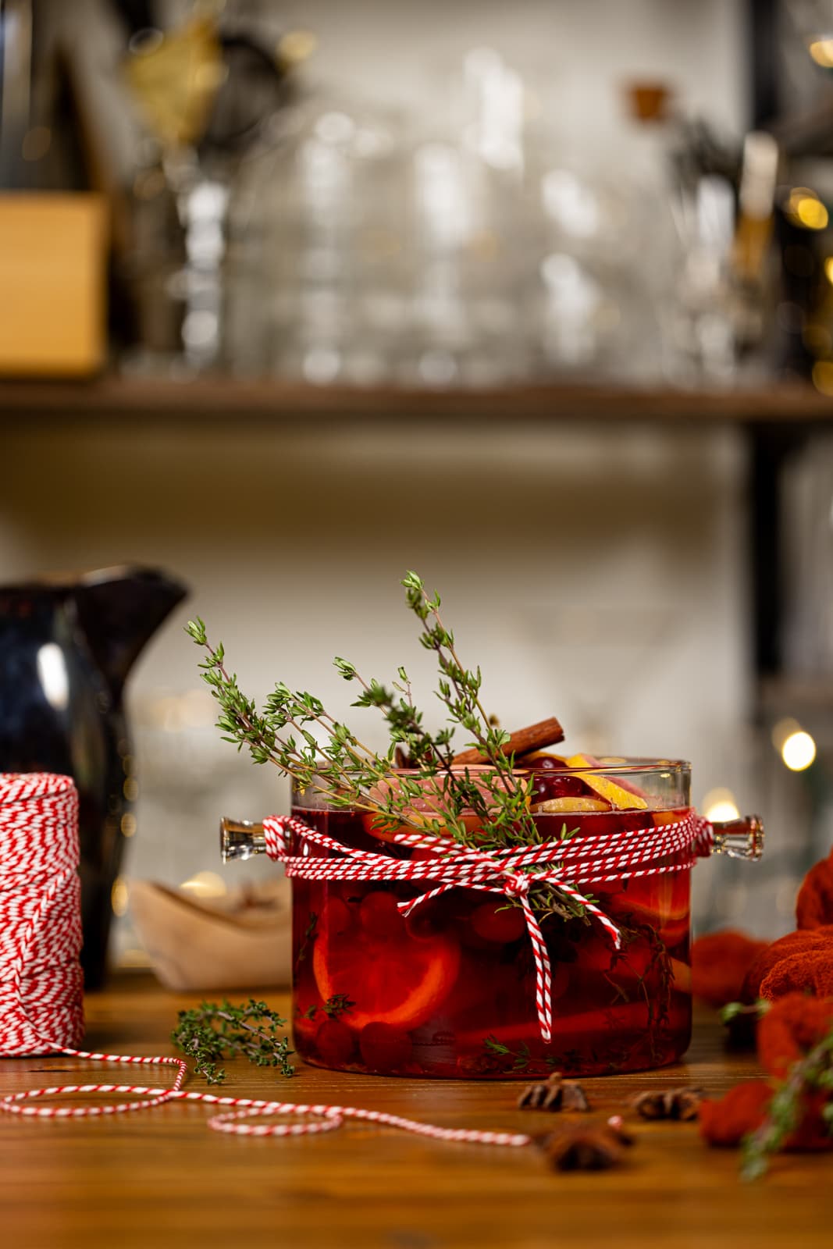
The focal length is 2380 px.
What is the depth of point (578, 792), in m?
0.959
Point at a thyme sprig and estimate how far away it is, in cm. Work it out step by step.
Position in the image: (375, 774)
Edges: (202, 666), (577, 909)
Apparent size = sqrt((577 - 202)**2 + (909 - 666)**2) = 447 px
Real size ~ 17.7 cm
Depth = focal length * real size / apparent size = 2380 * 17.7 / 447 = 94.2 cm
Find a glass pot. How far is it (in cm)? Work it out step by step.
Position in the image: (485, 942)
Edges: (293, 983), (758, 855)
Apparent size = sqrt((758 - 293)**2 + (983 - 855)**2) = 482 px
Real size ~ 19.2 cm
Depth = focal length * real size / apparent size = 2380 * 19.2 / 482 = 94.8 cm
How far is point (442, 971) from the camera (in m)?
0.933
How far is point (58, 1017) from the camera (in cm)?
101.1
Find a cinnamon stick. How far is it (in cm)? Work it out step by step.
Position in the image: (521, 741)
Edges: (452, 762), (562, 728)
Apparent size = sqrt((562 - 452)**2 + (762 - 728)**2) = 115 px
Real size ~ 4.8 cm
Depth = focal length * real size / apparent size = 2380 * 4.8 / 115 = 99.3 cm
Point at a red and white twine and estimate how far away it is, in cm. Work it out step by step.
Position in the image: (503, 871)
Edges: (268, 852), (706, 852)
Apparent size = 706 - 268 = 438 px
Real size ~ 17.3 cm
Depth = focal length * real size / apparent size = 2380 * 17.3 / 438 = 94.0 cm
